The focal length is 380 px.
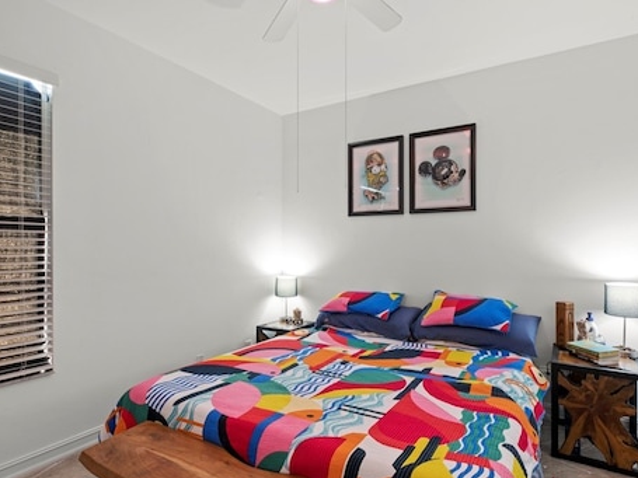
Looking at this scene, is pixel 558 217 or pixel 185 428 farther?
pixel 558 217

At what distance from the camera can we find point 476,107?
302cm

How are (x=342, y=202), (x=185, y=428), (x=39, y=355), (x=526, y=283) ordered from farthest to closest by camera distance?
(x=342, y=202), (x=526, y=283), (x=39, y=355), (x=185, y=428)

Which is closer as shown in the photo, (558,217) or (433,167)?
(558,217)

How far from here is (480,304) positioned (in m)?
2.60

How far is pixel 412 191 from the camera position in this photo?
130 inches

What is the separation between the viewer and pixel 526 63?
282cm

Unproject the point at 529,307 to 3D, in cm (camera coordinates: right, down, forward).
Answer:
(159, 52, 272)

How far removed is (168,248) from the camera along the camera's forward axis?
9.97 feet

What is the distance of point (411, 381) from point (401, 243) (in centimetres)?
164

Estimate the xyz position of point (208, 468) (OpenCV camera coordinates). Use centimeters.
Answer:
(-41, 87, 142)

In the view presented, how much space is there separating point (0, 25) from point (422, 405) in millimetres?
2962

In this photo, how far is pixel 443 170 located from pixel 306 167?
4.79 feet

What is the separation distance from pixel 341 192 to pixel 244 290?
4.42 ft

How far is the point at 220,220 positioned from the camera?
3497mm

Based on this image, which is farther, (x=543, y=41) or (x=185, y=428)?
(x=543, y=41)

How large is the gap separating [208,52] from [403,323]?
2524 mm

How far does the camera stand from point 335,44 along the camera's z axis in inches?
108

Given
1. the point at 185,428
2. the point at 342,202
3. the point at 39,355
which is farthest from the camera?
the point at 342,202

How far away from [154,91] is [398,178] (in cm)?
207

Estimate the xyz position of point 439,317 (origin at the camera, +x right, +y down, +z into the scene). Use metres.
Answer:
(0.89, 0.57, 2.67)

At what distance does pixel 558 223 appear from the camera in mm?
2651

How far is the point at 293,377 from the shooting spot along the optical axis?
200 centimetres
